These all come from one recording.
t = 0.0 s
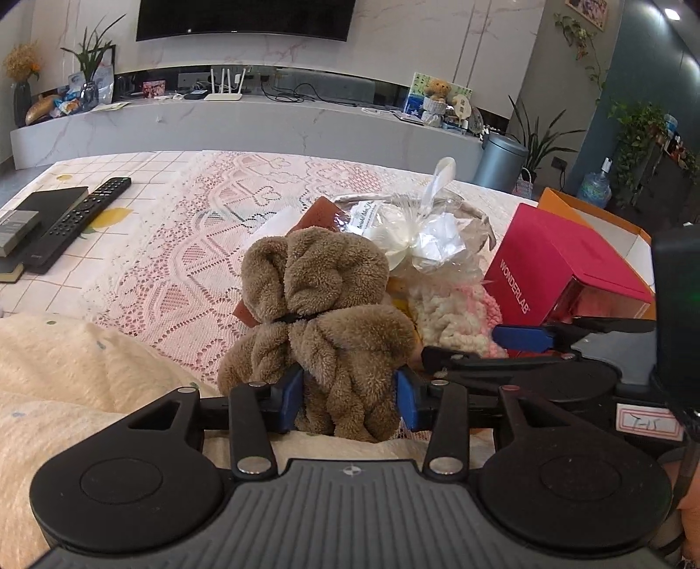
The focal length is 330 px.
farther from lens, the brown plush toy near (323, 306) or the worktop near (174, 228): The worktop
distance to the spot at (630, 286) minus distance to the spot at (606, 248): -0.039 m
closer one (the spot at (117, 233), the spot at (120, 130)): The spot at (117, 233)
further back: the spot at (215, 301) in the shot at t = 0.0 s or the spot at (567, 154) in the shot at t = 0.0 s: The spot at (567, 154) in the shot at t = 0.0 s
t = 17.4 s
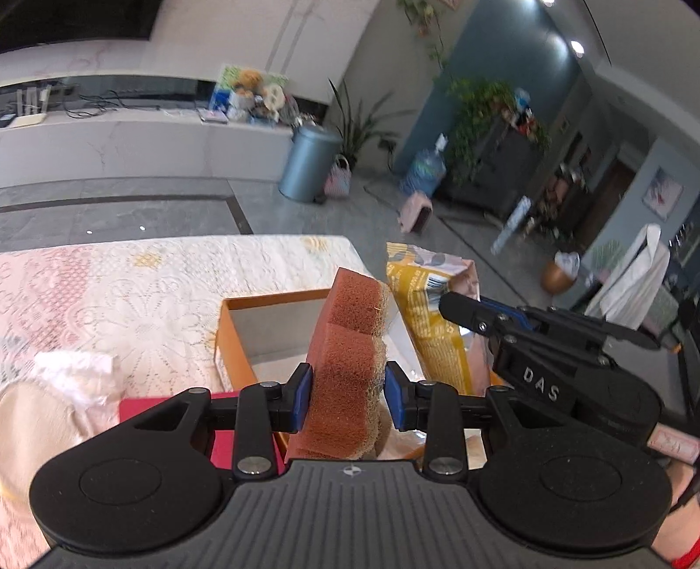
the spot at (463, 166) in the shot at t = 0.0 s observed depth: 1.735 m
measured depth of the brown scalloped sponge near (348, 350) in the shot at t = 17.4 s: 0.140 m
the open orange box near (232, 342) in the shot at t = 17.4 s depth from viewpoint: 0.273 m
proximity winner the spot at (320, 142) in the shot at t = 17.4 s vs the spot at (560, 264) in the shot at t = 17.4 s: The spot at (320, 142) in the shot at t = 17.4 s
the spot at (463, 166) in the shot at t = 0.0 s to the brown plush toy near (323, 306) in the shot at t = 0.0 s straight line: 1.886 m
